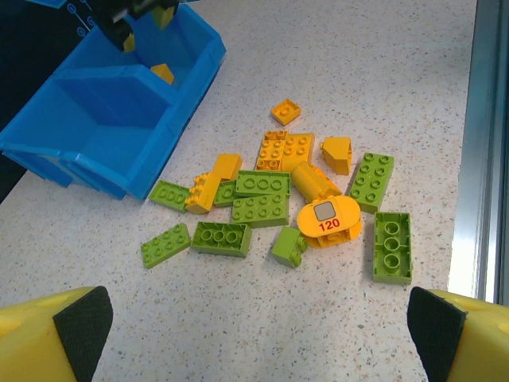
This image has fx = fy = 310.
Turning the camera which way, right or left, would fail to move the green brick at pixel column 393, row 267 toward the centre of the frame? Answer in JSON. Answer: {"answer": "left"}
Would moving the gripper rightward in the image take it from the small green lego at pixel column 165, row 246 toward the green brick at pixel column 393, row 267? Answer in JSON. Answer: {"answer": "yes"}
